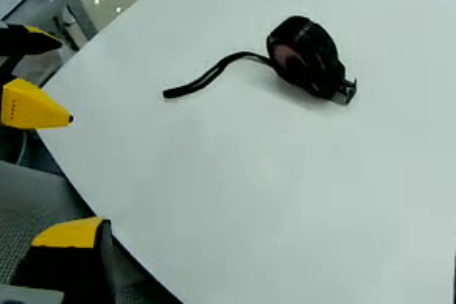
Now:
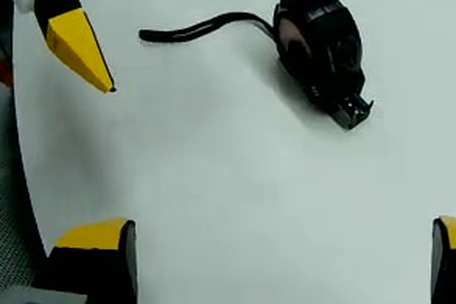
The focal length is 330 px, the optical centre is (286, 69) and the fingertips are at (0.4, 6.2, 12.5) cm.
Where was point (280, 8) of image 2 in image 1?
[272, 38]
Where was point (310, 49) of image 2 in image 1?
[303, 59]
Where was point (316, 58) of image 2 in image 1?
[310, 64]
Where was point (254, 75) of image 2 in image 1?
[265, 93]
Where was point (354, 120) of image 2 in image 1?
[348, 96]
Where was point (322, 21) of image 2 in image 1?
[305, 37]
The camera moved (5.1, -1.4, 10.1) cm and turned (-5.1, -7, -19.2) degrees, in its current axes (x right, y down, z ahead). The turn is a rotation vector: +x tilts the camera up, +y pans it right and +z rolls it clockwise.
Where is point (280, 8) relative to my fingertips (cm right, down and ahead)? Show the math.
In image 1: (272, 38)
Lens distortion: small
Without the rotation = (272, 38) rotated by (5.1, 7, 19.2) degrees = (328, 12)
Parallax in x = 328 - 280 = 48 px
Pixels from centre = 328 - 286 = 42 px
Depth = (focal length * move right - pixels from centre * move ahead) / parallax = (330 * 5.1 - 42 * 10.1) / 48 = (1683 - 424.2) / 48 = 1258.8 / 48 = 26.2 cm
Right of the camera = (x - centre x) * depth / focal length = (280 - 286) * 26.2 / 330 = -0.5 cm
Down from the camera = (y - centre y) * depth / focal length = (8 - 69) * 26.2 / 330 = -4.8 cm
From the fingertips = (right, down, depth) - fingertips = (-0.5, -4.8, 26.2) - (0.4, 6.2, 12.5) = (-0.9, -11.0, 13.7) cm
Between the fingers? no
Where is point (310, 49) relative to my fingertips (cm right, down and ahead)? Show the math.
In image 1: (303, 59)
Lens distortion: small
Without the rotation = (303, 59) rotated by (5.1, 7, 19.2) degrees = (351, 43)
Parallax in x = 351 - 310 = 41 px
Pixels from centre = 351 - 286 = 65 px
Depth = (focal length * move right - pixels from centre * move ahead) / parallax = (330 * 5.1 - 65 * 10.1) / 41 = (1683 - 656.5) / 41 = 1026.5 / 41 = 25.0 cm
Right of the camera = (x - centre x) * depth / focal length = (310 - 286) * 25.0 / 330 = 1.8 cm
Down from the camera = (y - centre y) * depth / focal length = (49 - 69) * 25.0 / 330 = -1.5 cm
From the fingertips = (right, down, depth) - fingertips = (1.8, -1.5, 25.0) - (0.4, 6.2, 12.5) = (1.4, -7.7, 12.5) cm
Between the fingers? no
